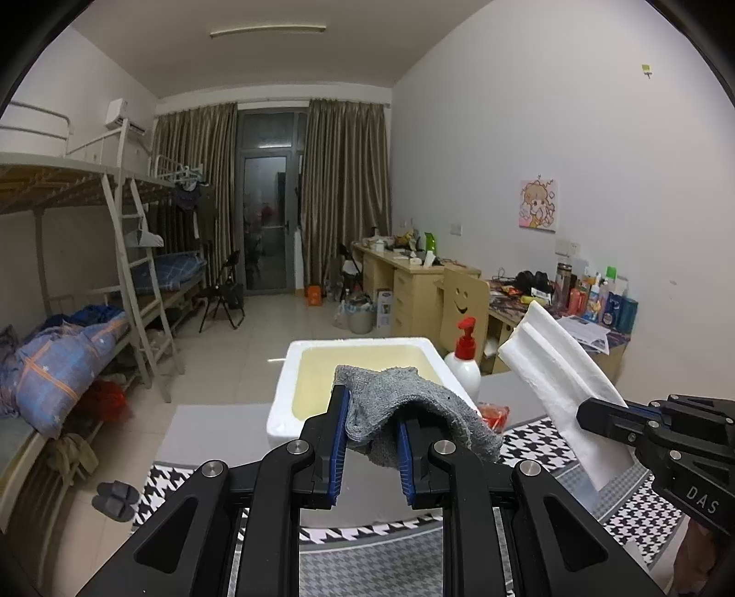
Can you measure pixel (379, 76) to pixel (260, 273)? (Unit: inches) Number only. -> 126.8
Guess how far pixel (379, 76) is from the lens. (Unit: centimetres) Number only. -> 272.9
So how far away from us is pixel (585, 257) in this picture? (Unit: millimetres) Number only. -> 1085
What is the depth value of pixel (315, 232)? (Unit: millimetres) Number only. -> 3499
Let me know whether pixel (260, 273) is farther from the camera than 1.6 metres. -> yes
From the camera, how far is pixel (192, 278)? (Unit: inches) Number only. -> 106.6
